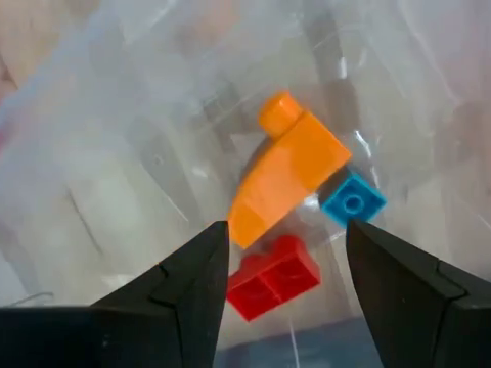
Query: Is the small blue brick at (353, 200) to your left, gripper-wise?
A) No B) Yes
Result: A
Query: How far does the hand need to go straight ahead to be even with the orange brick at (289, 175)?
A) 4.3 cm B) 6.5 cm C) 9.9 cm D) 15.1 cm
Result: C
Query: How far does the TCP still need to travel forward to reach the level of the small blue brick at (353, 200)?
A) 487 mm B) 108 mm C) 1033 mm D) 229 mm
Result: B
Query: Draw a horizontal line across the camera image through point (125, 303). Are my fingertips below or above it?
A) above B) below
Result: A
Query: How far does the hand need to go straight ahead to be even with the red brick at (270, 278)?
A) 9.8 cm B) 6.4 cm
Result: A
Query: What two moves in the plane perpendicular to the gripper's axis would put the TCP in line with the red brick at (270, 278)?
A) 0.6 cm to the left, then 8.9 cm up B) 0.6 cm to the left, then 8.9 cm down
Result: B
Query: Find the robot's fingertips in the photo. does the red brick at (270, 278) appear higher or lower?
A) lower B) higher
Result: A
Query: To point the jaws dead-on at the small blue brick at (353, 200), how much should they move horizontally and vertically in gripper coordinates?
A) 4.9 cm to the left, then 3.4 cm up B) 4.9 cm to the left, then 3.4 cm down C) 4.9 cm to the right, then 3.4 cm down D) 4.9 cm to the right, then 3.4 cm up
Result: C
